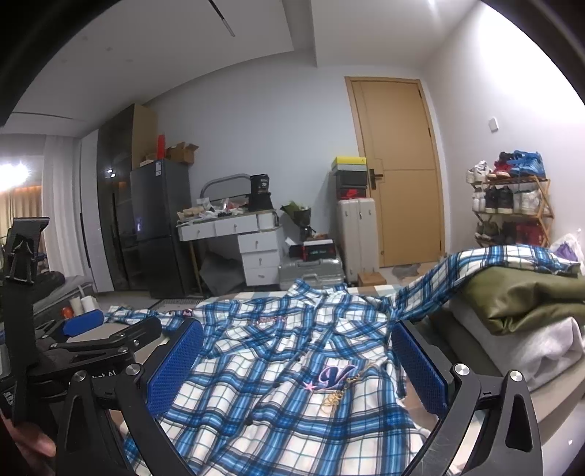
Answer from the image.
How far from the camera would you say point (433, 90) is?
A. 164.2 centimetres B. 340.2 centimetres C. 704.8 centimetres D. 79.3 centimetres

A. 164.2 centimetres

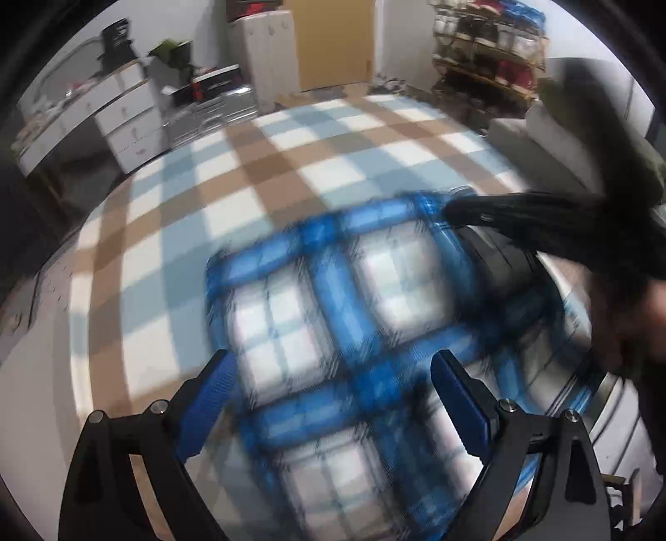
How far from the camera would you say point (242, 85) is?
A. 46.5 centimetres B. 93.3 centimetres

B. 93.3 centimetres

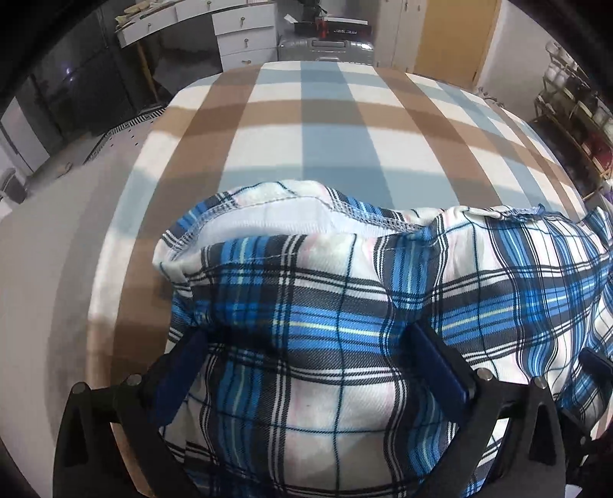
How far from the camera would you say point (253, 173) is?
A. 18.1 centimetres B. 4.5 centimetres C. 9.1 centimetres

A. 18.1 centimetres

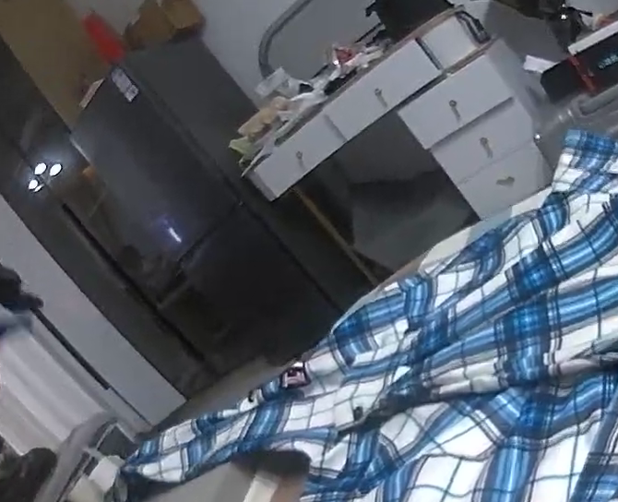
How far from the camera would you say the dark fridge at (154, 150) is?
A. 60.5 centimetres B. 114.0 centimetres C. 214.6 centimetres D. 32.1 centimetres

C. 214.6 centimetres

